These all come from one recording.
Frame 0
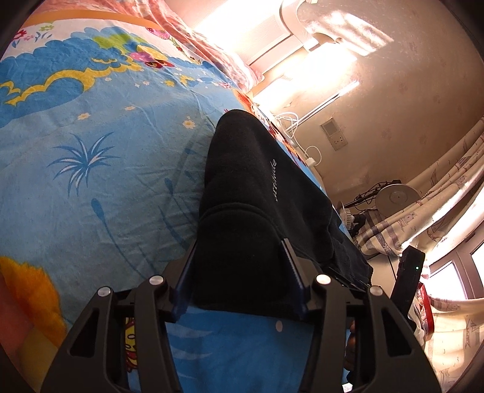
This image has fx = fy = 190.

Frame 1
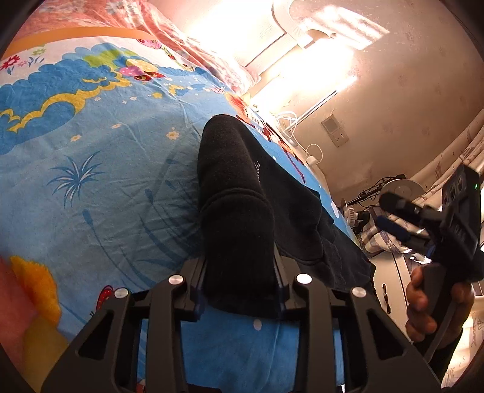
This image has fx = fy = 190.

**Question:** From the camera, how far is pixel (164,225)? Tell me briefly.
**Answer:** The depth at pixel (164,225) is 0.150 metres.

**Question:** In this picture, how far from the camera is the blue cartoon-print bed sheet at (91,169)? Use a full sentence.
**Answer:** The range from the camera to the blue cartoon-print bed sheet at (91,169) is 0.120 metres.

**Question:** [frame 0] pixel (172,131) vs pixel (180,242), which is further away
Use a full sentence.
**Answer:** Seen from the camera, of pixel (172,131) and pixel (180,242) the further one is pixel (172,131).

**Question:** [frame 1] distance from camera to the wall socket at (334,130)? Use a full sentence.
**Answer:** From where the picture was taken, the wall socket at (334,130) is about 0.833 metres away.

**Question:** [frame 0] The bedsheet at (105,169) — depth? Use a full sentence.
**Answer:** The bedsheet at (105,169) has a depth from the camera of 0.102 metres.

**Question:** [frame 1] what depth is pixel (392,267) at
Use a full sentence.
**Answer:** Relative to the camera, pixel (392,267) sits at a depth of 0.515 metres.

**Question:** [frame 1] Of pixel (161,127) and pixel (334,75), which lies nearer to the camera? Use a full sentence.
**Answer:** Measured from the camera, the closer of pixel (161,127) and pixel (334,75) is pixel (161,127).

